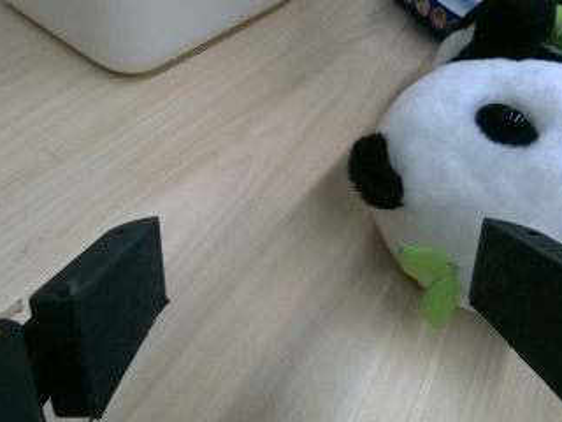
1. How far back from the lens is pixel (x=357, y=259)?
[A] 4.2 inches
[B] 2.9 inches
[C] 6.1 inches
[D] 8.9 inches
[D] 8.9 inches
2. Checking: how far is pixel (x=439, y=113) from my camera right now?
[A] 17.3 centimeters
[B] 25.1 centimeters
[A] 17.3 centimeters
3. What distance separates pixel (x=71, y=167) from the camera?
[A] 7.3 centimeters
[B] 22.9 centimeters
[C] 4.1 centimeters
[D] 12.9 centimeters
[B] 22.9 centimeters
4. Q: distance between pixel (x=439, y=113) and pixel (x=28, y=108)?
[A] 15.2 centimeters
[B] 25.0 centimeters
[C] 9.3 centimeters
[B] 25.0 centimeters
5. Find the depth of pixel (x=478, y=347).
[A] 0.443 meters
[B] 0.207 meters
[B] 0.207 meters
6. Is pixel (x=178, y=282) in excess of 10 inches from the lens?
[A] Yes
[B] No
[B] No
